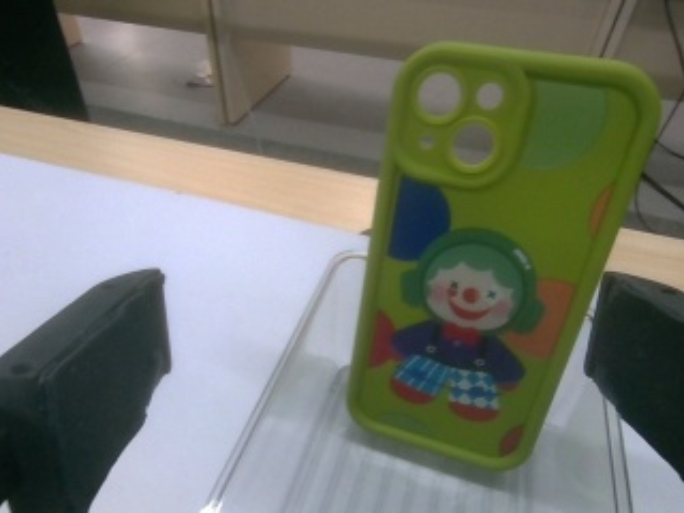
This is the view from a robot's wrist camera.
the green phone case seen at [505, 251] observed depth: 16 centimetres
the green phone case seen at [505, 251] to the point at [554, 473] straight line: 11 centimetres
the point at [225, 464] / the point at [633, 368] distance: 17 centimetres
